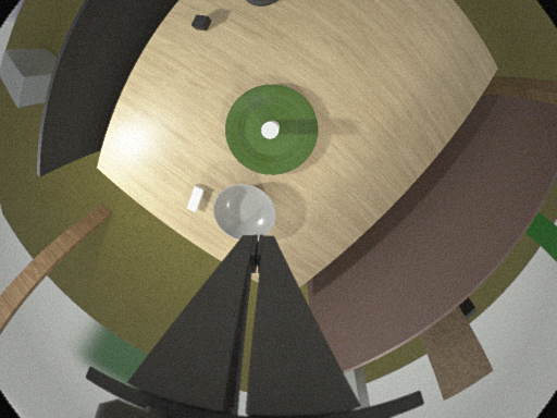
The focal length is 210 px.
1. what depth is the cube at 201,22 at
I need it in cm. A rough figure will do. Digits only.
30
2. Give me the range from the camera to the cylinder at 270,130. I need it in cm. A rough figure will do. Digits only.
37
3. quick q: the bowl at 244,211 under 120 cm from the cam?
yes
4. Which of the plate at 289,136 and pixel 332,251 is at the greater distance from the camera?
pixel 332,251
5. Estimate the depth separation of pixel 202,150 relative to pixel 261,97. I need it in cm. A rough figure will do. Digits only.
7
